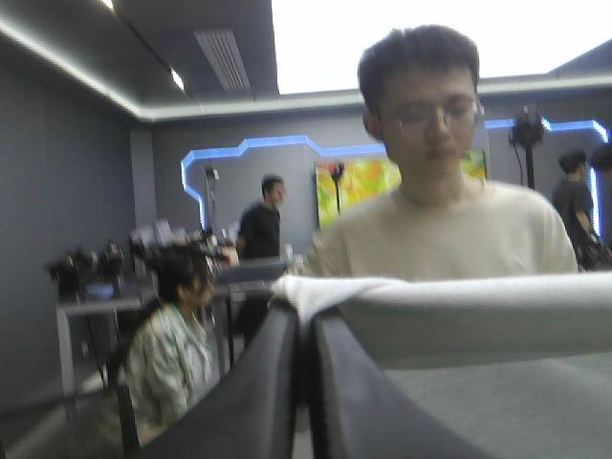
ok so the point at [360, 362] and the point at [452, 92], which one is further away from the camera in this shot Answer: the point at [452, 92]
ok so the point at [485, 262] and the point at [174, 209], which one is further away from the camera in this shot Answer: the point at [174, 209]
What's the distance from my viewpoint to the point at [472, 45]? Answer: around 0.773 m
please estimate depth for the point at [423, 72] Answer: around 0.747 m
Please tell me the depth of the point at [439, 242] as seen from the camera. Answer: around 0.823 m
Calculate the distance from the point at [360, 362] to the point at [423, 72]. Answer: around 0.726 m
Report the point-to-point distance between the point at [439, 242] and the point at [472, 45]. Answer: around 0.330 m
